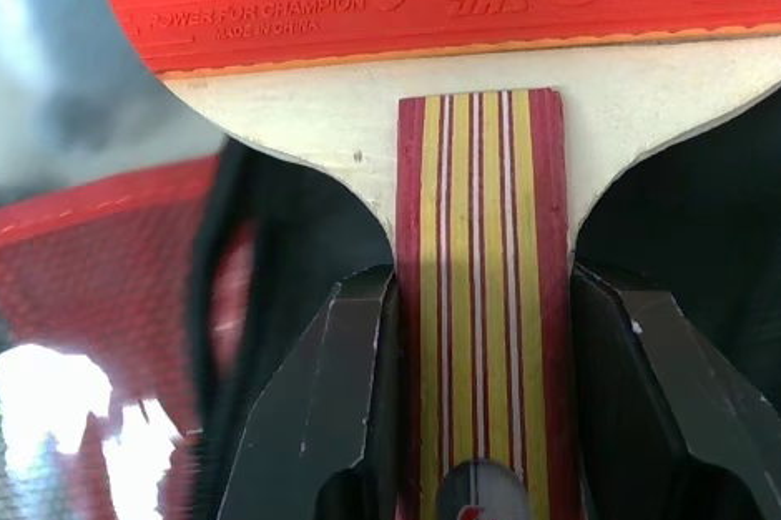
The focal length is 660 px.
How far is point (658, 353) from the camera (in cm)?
6.7
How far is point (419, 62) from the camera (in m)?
0.104
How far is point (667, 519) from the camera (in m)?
0.063
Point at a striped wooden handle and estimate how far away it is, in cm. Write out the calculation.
Location: (492, 499)
Edge pixels: (407, 350), (567, 350)
Size in pixels = 567 − 407 = 160 px
Real size ≈ 2.0 cm
Distance from the camera = focal length × real size ÷ size in pixels = 660 × 2.0 ÷ 160 = 8.2 cm
